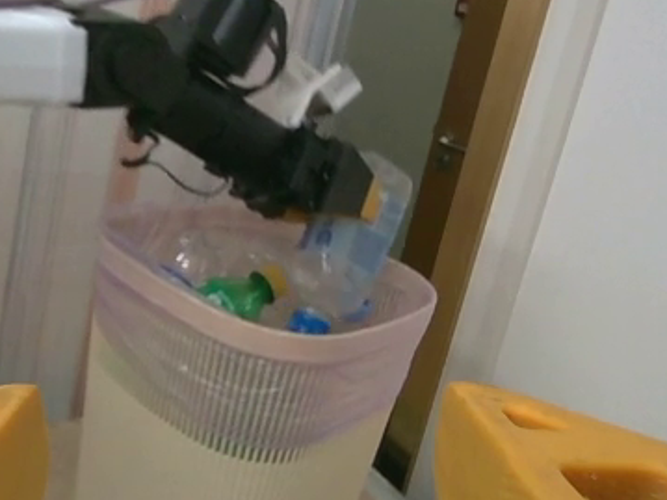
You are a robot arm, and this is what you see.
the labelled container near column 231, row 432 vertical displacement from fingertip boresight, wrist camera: 0.319 m down
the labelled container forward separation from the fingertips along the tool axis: 0.289 m
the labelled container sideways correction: 0.008 m left
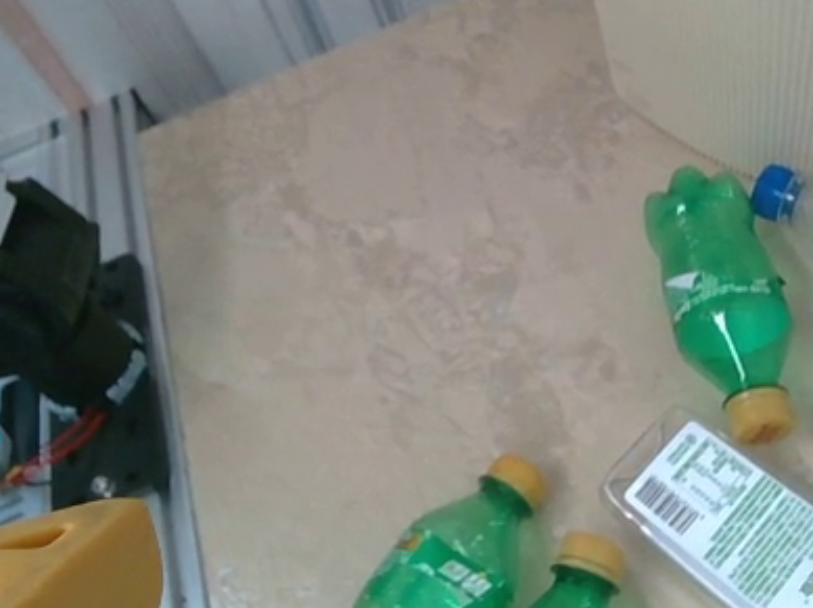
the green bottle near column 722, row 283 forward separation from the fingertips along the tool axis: 0.300 m
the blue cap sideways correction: 0.166 m right
